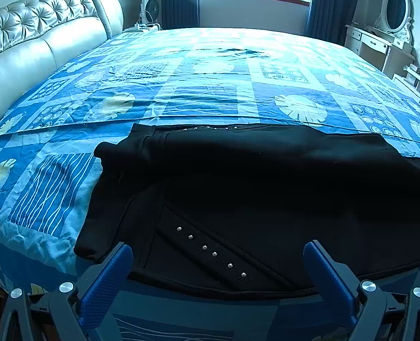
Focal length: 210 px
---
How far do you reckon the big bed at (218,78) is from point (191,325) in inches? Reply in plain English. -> Just about 21.1 in.
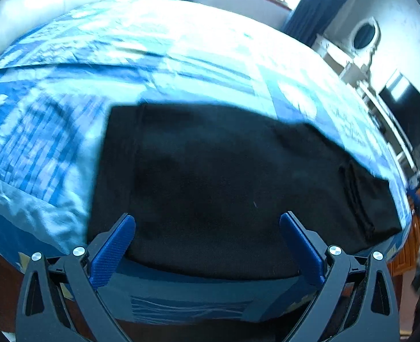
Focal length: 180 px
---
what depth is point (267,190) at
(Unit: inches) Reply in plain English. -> Around 6.6 in.
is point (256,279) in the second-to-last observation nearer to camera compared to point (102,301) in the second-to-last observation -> no
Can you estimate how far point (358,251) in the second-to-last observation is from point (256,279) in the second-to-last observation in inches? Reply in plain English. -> Straight line: 5.0 in.
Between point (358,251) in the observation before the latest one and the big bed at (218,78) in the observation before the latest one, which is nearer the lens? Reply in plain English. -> Point (358,251) in the observation before the latest one is nearer.
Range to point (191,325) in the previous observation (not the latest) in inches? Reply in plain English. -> 6.8 in, roughly.
